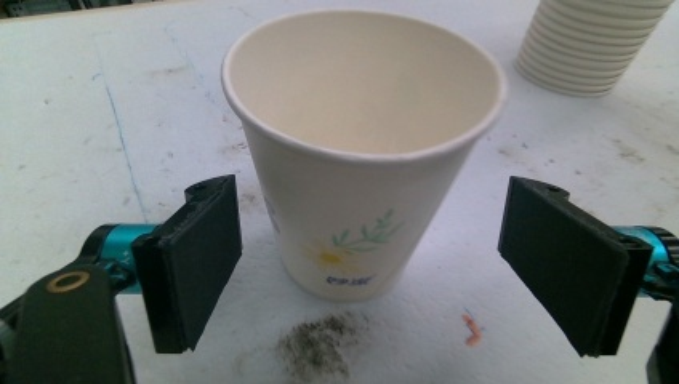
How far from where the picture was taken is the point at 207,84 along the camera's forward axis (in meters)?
0.227

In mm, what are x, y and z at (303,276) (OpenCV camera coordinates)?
(-13, 29, 121)

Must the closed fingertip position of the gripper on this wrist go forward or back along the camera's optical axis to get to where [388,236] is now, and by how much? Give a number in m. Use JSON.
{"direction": "back", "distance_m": 0.021}

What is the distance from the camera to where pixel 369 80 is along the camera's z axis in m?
0.121

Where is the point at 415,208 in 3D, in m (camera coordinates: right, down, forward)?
(0.019, 0.004, 0.086)

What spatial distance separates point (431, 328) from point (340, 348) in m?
0.034

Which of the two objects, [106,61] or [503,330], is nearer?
[503,330]

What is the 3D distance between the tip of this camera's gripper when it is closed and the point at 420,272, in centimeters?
4.3

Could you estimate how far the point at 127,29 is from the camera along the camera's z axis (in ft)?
0.909

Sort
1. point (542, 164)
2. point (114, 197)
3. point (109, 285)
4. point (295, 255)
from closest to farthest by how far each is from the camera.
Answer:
1. point (109, 285)
2. point (295, 255)
3. point (114, 197)
4. point (542, 164)

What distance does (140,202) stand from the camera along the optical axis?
0.156m

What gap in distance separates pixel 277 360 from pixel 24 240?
4.51 inches

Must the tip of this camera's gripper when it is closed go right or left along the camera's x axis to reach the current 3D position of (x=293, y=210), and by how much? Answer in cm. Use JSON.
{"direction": "left", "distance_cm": 2.1}

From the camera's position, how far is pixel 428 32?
0.300 ft

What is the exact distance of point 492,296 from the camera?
0.135 meters

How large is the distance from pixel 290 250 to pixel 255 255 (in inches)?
1.32

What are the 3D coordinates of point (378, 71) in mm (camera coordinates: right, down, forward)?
(13, -41, 119)

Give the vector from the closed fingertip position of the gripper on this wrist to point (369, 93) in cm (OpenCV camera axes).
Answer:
(0.1, -4.2, 1.0)

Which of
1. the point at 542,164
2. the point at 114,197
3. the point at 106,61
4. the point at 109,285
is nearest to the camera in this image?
the point at 109,285

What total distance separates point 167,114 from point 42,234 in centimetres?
9.0

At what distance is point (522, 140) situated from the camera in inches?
8.09

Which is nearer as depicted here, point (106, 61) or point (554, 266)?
point (554, 266)

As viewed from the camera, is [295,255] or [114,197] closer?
[295,255]

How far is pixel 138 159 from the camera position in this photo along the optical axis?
17.5 cm

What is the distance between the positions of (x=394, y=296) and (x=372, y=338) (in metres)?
0.018

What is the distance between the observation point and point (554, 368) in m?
0.117

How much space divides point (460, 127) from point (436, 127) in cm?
1.2
